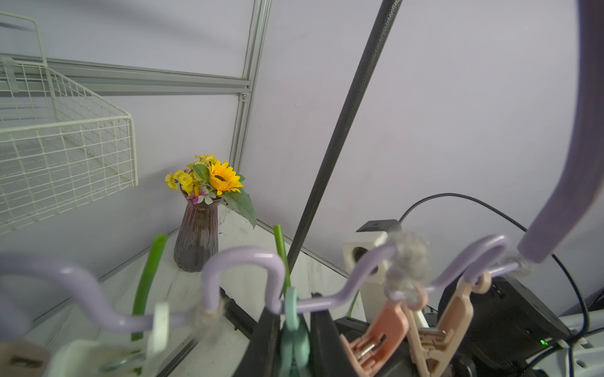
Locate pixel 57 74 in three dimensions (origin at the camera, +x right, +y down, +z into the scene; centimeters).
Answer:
(-27.2, -11.8, 23.9)

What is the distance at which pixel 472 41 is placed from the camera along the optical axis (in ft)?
1.41

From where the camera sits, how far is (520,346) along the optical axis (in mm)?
159

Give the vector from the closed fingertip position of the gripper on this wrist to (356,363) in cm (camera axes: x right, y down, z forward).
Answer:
(3.3, 4.3, 2.4)

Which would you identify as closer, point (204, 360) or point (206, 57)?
point (204, 360)

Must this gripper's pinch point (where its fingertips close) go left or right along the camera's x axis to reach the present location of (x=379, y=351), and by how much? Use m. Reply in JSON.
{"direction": "right", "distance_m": 0.047}

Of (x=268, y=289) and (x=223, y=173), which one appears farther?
(x=223, y=173)

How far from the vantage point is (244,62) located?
599 mm

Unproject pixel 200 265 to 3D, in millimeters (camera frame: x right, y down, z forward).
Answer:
(-239, 186, 527)

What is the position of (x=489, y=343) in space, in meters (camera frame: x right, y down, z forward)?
(0.154, 0.118, 0.169)

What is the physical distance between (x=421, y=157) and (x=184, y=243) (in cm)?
61.1

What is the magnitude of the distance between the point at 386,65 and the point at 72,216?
692 mm

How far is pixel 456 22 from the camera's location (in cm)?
43.0

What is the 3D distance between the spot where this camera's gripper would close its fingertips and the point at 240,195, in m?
0.35

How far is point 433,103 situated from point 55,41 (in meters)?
0.66

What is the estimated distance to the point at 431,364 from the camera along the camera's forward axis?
0.14 m

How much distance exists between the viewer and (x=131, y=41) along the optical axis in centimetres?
33.8

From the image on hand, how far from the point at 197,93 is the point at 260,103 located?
199 mm

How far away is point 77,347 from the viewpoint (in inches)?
2.93

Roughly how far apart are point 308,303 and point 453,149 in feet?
1.89

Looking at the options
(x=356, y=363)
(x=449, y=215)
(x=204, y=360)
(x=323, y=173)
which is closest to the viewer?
(x=356, y=363)

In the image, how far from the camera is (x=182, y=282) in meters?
0.50

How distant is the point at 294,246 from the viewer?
0.32m

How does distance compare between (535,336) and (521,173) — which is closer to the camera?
(535,336)

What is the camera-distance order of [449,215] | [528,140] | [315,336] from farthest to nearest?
[449,215], [528,140], [315,336]

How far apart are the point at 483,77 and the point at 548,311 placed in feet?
1.49

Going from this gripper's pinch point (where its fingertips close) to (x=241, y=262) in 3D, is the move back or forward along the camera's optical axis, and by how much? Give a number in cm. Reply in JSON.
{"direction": "back", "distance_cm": 3.4}
